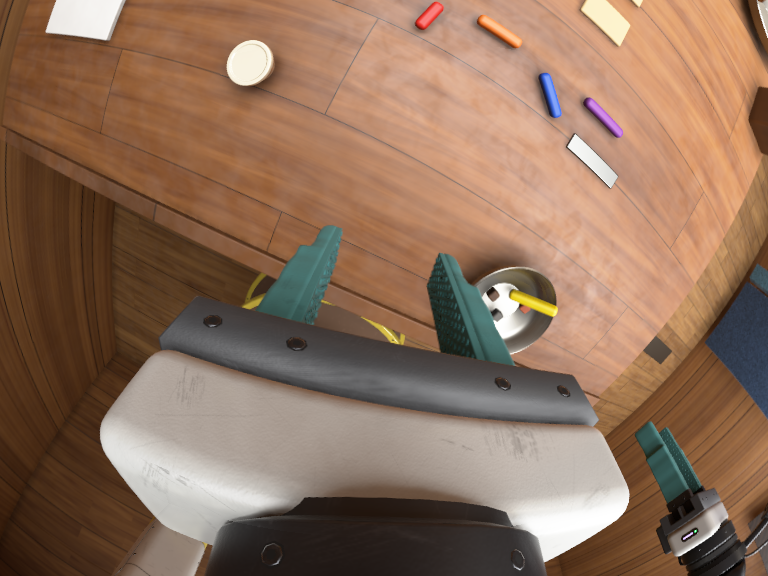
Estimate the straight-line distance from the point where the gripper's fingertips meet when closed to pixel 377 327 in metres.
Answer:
0.618

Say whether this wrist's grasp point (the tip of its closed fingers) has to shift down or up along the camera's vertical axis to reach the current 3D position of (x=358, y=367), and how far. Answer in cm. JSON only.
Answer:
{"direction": "down", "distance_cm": 3.4}

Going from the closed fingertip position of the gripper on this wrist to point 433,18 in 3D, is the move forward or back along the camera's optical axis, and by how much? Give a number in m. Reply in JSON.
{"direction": "forward", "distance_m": 0.123}

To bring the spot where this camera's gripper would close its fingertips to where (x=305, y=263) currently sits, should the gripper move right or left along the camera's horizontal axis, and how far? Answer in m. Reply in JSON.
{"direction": "left", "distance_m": 0.033}

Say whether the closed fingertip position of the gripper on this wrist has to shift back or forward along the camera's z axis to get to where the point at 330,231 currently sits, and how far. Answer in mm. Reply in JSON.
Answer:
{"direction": "back", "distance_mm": 20}

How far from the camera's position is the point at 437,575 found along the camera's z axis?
0.025 m

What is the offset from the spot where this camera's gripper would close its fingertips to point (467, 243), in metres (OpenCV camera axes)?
(0.130, -0.053, 0.303)

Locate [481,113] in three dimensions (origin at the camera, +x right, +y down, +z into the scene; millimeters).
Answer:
(137, -245, 387)

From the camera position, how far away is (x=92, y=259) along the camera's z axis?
1.211 meters

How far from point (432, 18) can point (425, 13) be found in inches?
0.45

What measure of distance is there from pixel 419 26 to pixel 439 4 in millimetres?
44

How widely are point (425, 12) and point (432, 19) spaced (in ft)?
0.044

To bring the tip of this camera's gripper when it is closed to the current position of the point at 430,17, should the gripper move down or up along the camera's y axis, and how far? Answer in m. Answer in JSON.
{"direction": "up", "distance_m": 0.334}

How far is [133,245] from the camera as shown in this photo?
1375 mm

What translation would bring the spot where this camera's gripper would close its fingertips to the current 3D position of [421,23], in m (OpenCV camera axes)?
(0.047, -0.325, 0.126)

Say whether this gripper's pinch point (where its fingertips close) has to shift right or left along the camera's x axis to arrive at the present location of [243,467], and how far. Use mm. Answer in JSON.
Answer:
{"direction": "left", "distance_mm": 22}

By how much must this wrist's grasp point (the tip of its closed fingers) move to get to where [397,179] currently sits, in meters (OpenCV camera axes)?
(0.018, -0.138, 0.254)

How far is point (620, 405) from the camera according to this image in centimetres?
209.1

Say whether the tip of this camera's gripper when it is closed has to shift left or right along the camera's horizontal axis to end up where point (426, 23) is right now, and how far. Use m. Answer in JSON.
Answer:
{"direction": "right", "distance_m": 0.054}

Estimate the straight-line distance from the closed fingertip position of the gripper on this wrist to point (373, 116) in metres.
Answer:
0.302
